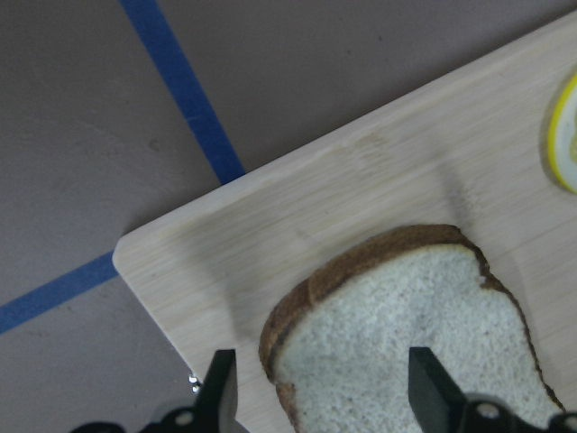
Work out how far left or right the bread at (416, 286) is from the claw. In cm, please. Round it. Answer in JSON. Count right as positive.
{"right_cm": 3}
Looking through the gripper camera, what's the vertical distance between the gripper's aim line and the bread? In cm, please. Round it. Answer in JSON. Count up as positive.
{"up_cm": 3}
